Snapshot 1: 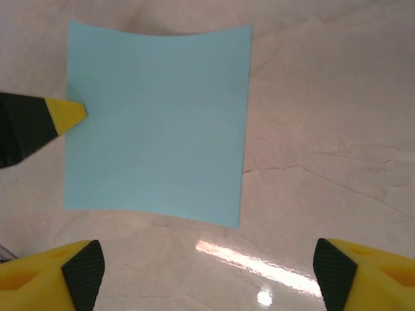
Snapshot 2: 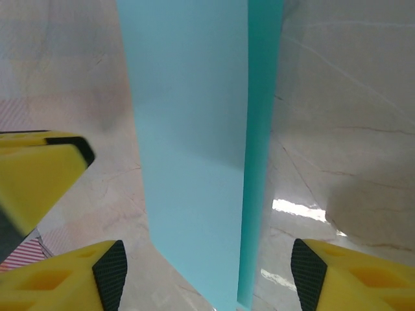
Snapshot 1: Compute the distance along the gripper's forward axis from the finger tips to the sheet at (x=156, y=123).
Roughly 8.3 in.
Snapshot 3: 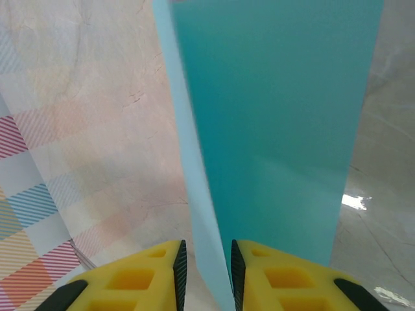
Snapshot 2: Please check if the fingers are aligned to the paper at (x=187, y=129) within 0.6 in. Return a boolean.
False
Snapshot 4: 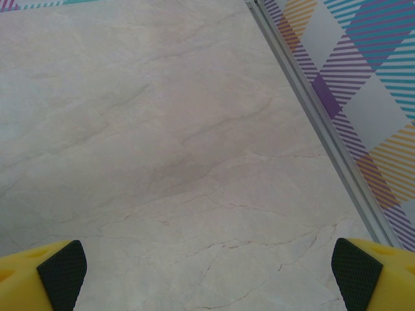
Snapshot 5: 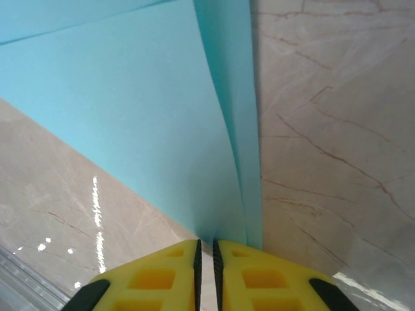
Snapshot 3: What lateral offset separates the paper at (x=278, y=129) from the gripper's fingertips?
Just about 1.2 in to the right.
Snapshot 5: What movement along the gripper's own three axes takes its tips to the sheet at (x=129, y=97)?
0.9 in to the left, 2.2 in up and 0.2 in forward from the fingertips.
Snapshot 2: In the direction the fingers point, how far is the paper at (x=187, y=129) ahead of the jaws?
2.4 in in the pointing direction.
